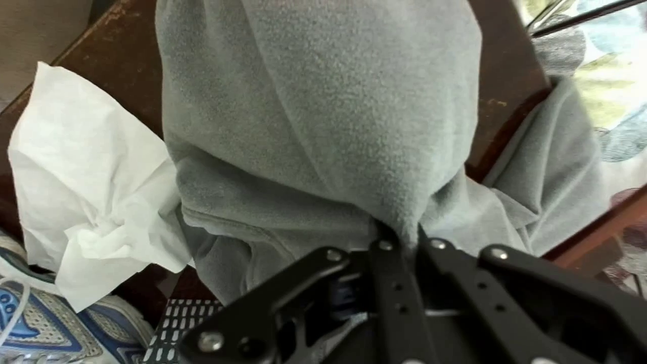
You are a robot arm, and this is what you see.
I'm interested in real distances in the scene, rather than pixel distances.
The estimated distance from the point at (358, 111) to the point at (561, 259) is 38.2 cm.
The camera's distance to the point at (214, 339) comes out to 8.5 cm.
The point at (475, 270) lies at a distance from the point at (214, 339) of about 7.2 cm.
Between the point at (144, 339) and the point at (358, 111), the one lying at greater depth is the point at (144, 339).
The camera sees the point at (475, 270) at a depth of 10.5 cm.
